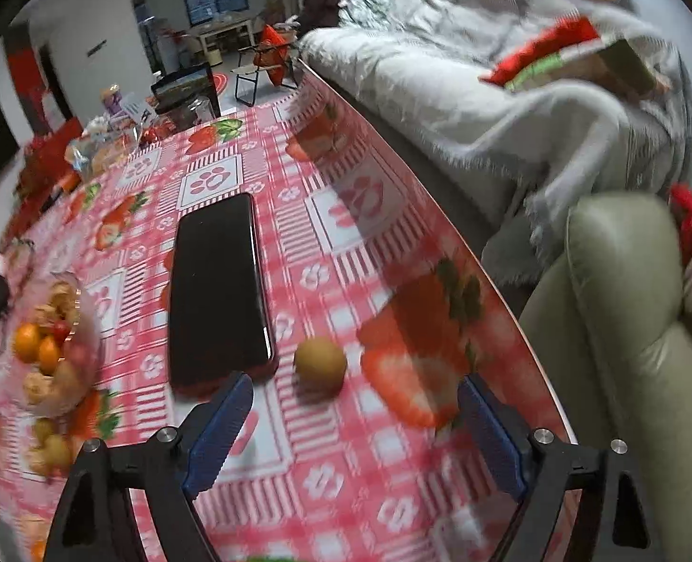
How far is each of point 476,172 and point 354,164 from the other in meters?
0.556

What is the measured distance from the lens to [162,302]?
0.189m

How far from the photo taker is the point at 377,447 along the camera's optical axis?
0.127 metres

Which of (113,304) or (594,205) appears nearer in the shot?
(113,304)

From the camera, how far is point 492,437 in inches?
2.87

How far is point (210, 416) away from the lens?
3.08 inches

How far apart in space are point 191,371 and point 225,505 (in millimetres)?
80

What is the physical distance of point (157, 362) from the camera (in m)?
0.162

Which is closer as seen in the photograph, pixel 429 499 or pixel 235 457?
pixel 429 499

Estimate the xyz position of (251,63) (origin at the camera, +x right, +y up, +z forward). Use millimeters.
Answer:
(-768, 1768, 1806)

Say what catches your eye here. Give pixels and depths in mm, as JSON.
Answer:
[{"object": "black phone", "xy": [216, 289], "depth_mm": 179}, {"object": "small greenish-brown fruit", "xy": [321, 363], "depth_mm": 135}]

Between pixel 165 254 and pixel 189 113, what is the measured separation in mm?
534

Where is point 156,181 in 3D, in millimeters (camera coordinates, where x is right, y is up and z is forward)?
(-236, 127, 294)

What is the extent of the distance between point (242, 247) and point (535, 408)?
0.196 metres

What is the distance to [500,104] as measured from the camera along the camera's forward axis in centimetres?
53.1

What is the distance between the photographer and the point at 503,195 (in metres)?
0.590

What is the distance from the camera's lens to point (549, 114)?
1.184 ft

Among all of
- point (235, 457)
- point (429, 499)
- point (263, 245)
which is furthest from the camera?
point (263, 245)
